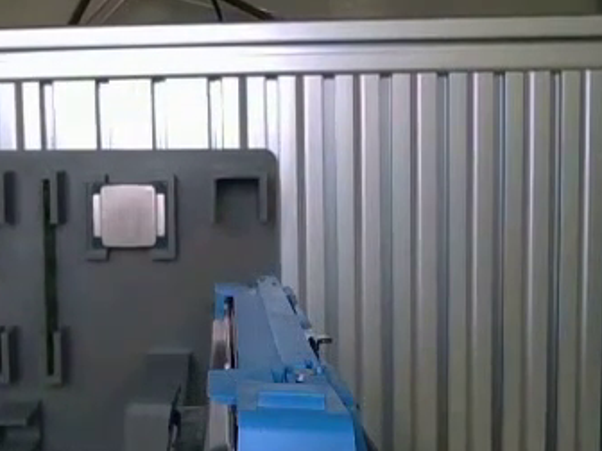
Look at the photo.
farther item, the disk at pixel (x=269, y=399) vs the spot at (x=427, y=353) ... The spot at (x=427, y=353).
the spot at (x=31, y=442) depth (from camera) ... 465 millimetres.
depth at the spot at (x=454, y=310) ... 519 millimetres.
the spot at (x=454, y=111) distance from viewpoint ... 509 millimetres.
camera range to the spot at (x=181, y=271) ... 486 millimetres.
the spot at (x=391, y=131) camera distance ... 506 millimetres.
